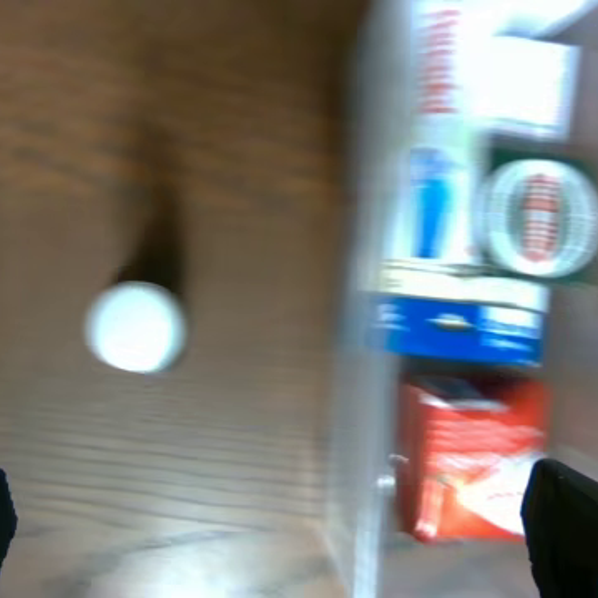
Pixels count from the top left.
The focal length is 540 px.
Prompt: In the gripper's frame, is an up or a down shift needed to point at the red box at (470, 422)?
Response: down

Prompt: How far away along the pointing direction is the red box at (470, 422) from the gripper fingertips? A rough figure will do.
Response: 15 cm

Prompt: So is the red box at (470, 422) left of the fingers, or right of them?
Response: right

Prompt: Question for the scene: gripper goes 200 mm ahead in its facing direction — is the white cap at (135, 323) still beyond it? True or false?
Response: false

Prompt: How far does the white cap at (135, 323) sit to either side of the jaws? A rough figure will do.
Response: left: 4 cm

